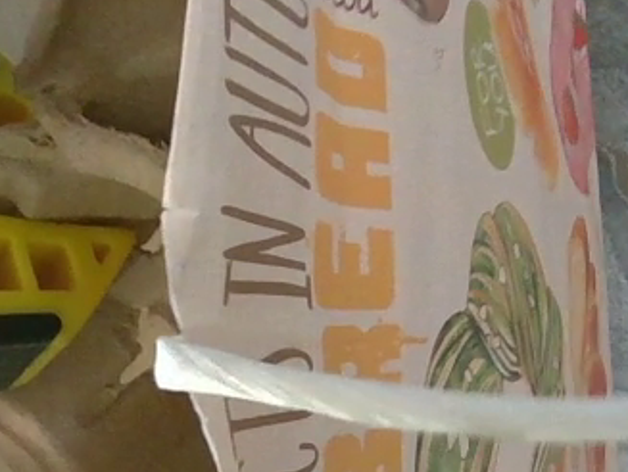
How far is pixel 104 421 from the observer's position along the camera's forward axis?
15.1 centimetres

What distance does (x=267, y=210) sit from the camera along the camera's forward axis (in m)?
0.097

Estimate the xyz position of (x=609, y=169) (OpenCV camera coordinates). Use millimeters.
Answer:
(143, -31, 381)

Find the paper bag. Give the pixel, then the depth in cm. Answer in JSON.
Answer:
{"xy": [388, 229], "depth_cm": 13.0}

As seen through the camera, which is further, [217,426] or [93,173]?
[93,173]

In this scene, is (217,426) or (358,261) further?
(358,261)

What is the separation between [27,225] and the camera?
0.136 meters

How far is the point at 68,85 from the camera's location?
14.3 centimetres

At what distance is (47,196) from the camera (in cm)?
13.4

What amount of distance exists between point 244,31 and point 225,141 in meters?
0.015

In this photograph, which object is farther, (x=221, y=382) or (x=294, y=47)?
(x=294, y=47)

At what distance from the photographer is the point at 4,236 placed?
131 millimetres

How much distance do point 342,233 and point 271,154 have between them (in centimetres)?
2.1

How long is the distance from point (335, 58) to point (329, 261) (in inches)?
1.27

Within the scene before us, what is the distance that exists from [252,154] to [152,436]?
0.087 meters

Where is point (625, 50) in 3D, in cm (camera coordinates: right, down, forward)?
(15.4, -9.2, 39.6)

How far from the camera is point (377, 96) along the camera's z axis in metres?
0.132

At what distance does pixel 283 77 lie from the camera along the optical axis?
0.341ft
